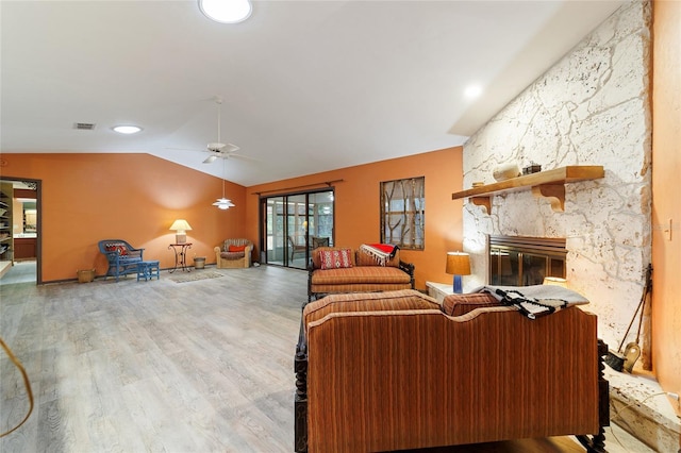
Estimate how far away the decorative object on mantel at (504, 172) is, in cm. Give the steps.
Edge pixels: (492, 175), (519, 168)
True size ≈ 26.3 cm
Size in the image = sqrt((519 - 492)^2 + (175 - 168)^2) = 28 px
Focal length ≈ 300 px
Distance = focal length * true size / size in the image = 300 * 26.3 / 28 = 281.8 cm
